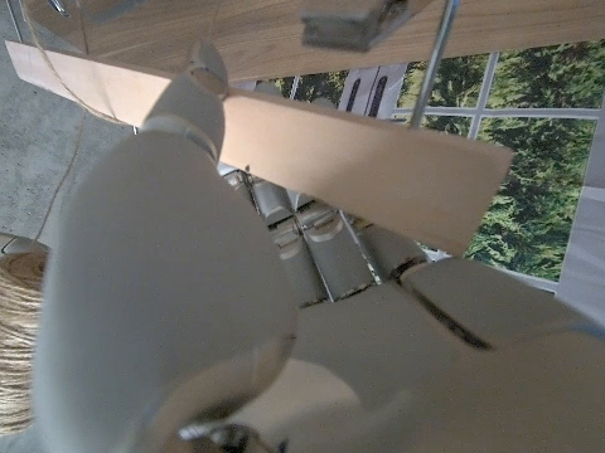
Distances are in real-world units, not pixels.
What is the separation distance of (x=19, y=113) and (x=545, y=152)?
3.518 feet

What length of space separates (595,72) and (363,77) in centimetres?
29.1

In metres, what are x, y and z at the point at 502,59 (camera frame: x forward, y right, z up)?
(0.449, 0.278, 0.217)

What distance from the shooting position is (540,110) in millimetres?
415

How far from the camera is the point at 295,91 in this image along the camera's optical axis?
611 millimetres

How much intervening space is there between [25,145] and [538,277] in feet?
3.535

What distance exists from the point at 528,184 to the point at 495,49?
18.9 centimetres

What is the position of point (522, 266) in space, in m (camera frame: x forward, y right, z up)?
(0.385, 0.265, -0.046)

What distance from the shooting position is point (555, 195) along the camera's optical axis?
388mm

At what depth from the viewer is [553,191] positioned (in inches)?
15.31

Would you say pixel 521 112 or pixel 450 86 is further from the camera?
pixel 450 86

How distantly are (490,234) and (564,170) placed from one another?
10.1 centimetres

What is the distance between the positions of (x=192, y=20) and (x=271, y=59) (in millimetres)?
163

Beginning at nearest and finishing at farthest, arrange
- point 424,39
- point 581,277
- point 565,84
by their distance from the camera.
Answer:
point 581,277 → point 565,84 → point 424,39

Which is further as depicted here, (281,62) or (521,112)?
(281,62)

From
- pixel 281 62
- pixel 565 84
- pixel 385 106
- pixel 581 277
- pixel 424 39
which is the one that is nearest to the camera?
pixel 581 277

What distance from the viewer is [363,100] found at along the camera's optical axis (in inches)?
20.78

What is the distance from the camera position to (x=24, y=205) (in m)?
0.667

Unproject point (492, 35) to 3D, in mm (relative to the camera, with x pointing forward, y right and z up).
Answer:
(427, 251, 237)

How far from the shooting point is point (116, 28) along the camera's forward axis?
0.583 m

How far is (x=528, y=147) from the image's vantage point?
0.411m

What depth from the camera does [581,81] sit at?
404 mm

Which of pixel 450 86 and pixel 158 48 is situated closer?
pixel 450 86
